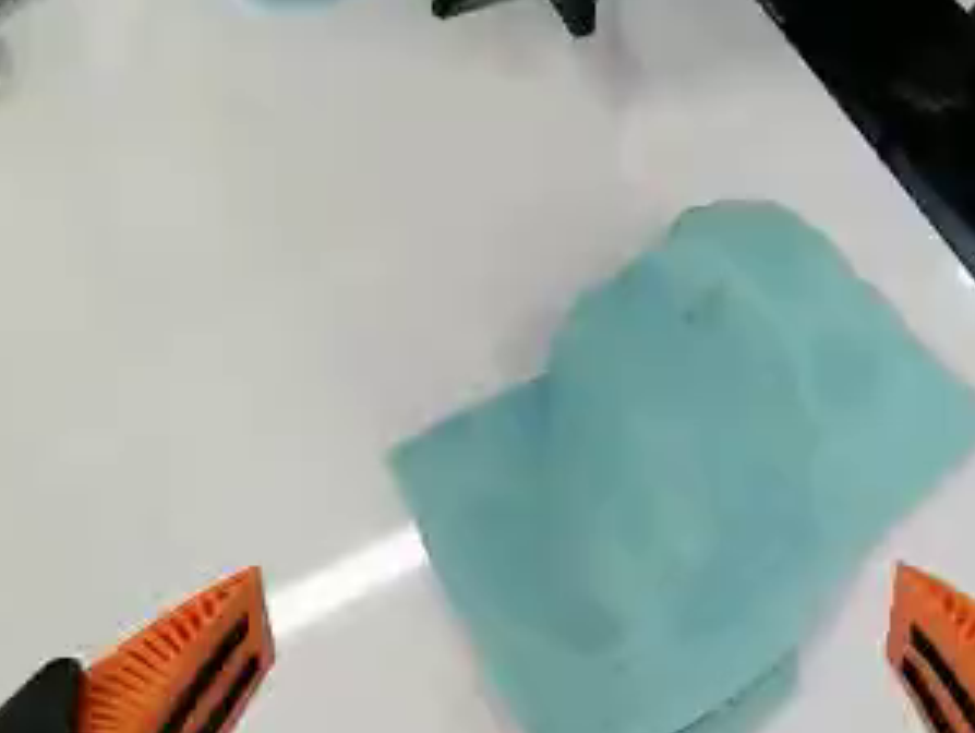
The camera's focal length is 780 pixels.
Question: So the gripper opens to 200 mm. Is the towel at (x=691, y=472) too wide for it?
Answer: no

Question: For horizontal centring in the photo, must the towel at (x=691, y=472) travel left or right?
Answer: left

